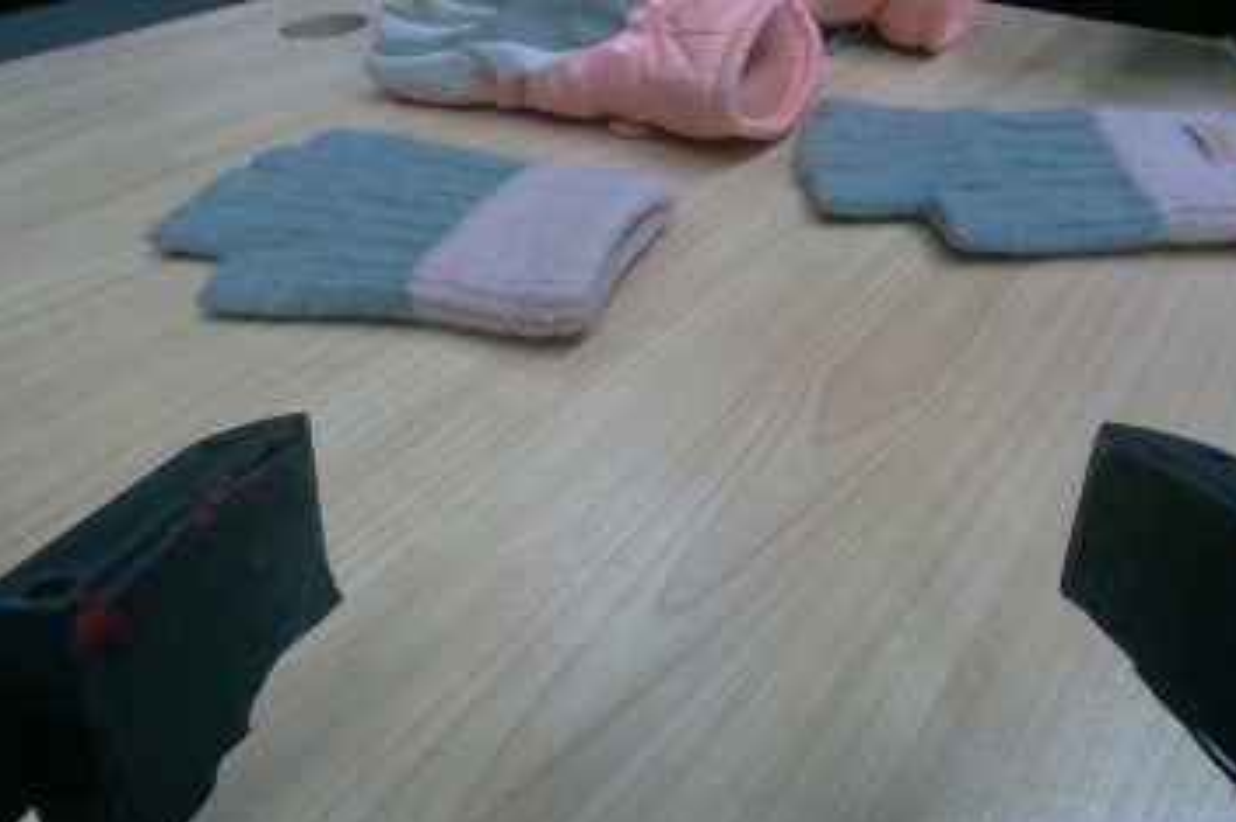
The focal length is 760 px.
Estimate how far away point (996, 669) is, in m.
0.133
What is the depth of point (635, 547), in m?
0.155
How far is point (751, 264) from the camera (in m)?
0.233
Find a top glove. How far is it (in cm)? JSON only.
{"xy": [698, 68], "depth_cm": 26.4}
